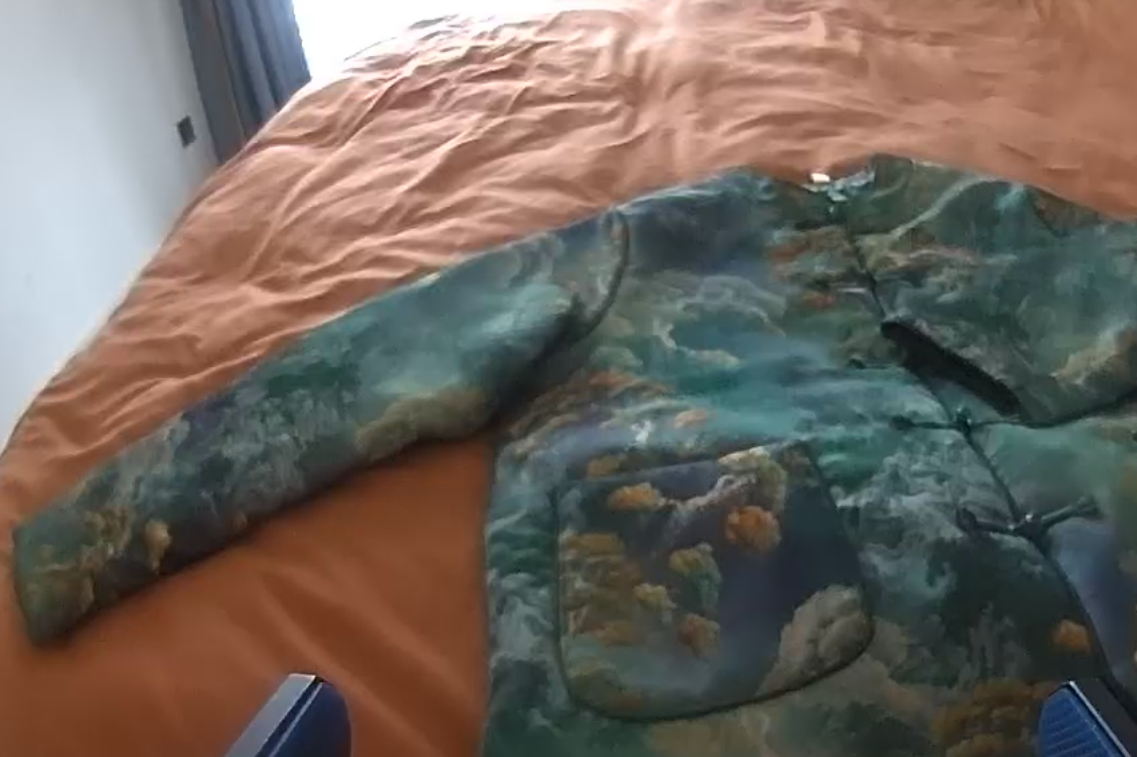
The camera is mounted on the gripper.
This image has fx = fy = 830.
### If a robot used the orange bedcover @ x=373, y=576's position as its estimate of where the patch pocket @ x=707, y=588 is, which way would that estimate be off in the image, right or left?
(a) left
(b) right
(a) left

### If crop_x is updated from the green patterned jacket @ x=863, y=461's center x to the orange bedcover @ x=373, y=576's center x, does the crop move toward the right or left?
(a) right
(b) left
(b) left

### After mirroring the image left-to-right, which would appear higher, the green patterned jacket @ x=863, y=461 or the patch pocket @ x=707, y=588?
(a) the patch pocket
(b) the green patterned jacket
(b) the green patterned jacket

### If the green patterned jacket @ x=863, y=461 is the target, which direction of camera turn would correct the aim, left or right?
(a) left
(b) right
(b) right

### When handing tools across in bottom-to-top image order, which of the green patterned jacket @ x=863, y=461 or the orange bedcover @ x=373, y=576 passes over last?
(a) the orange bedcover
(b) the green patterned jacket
(b) the green patterned jacket

